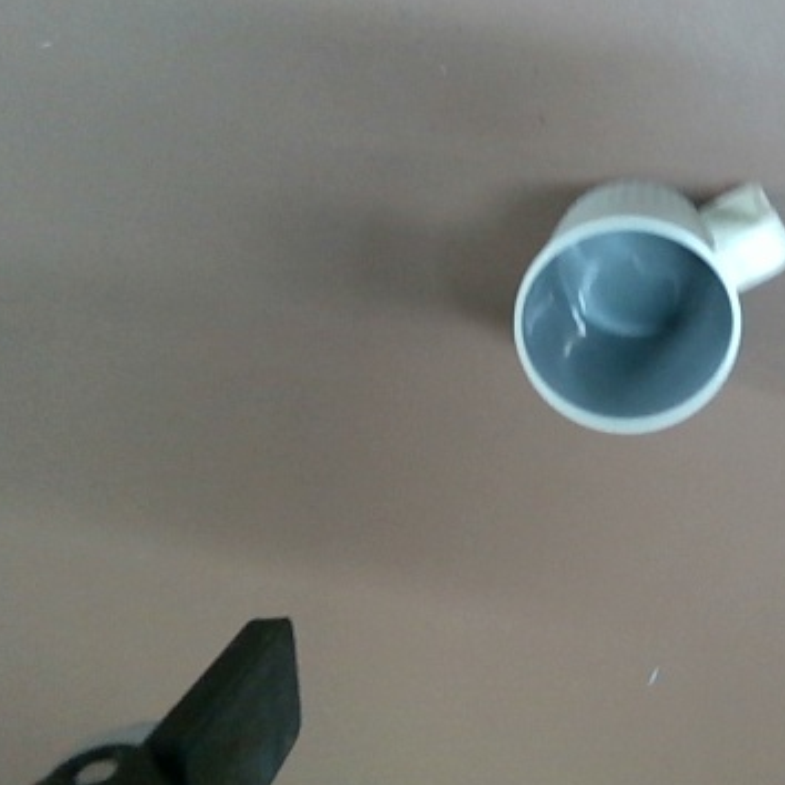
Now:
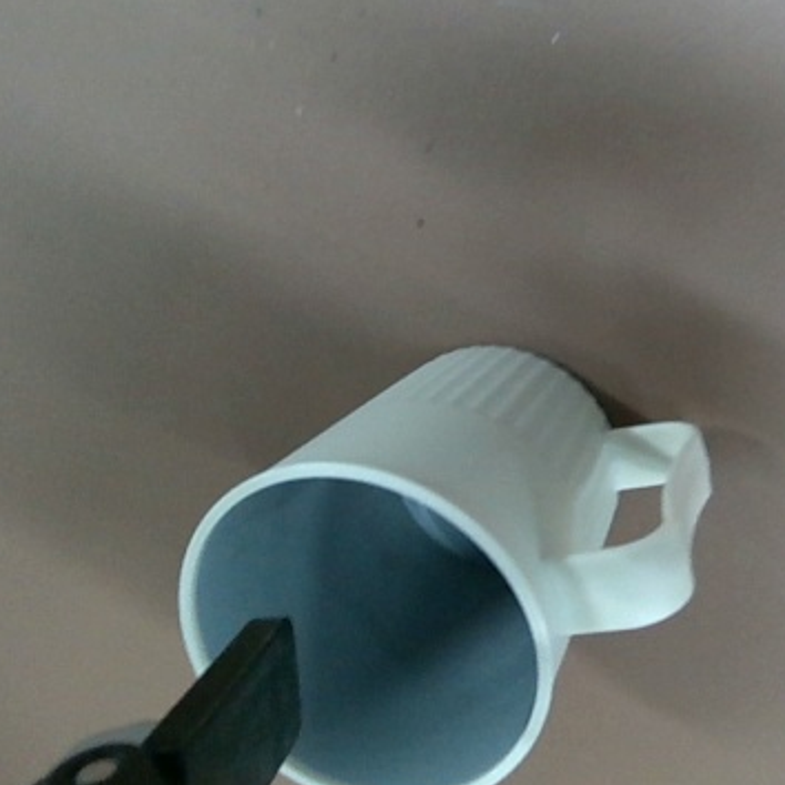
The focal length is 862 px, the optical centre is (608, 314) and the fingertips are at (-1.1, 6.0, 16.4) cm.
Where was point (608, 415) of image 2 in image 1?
[695, 201]
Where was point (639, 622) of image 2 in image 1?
[771, 271]
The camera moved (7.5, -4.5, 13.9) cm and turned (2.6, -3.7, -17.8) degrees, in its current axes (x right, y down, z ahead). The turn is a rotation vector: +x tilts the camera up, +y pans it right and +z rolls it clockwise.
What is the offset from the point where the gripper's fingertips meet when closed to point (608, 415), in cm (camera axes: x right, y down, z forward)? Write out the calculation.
In image 1: (695, 201)
Lens distortion: small
Corrected for the turn = (695, 201) rotated by (-2.6, 3.7, 17.8) degrees = (775, 280)
Parallax in x = 775 - 608 = 167 px
Pixels from centre = 775 - 608 = 167 px
Depth = (focal length * move right - pixels from centre * move ahead) / parallax = (862 * 7.5 - 167 * 13.9) / 167 = (6465 - 2321.3) / 167 = 4143.7 / 167 = 24.8 cm
Right of the camera = (x - centre x) * depth / focal length = (608 - 608) * 24.8 / 862 = 0.0 cm
Down from the camera = (y - centre y) * depth / focal length = (415 - 314) * 24.8 / 862 = 2.9 cm
From the fingertips = (right, down, depth) - fingertips = (0.0, 2.9, 24.8) - (-1.1, 6.0, 16.4) = (1.1, -3.1, 8.4) cm
Between the fingers? no
